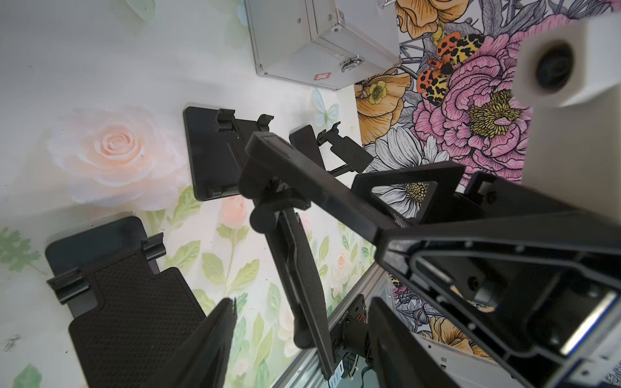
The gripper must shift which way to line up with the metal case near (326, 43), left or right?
I'm going with right.

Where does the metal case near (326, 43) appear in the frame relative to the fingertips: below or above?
In the frame, the metal case near (326, 43) is above the fingertips.

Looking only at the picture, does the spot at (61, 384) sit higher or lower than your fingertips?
In the picture, the spot at (61, 384) appears lower than the fingertips.

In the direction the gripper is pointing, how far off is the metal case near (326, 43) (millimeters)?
Estimated 301 millimeters.

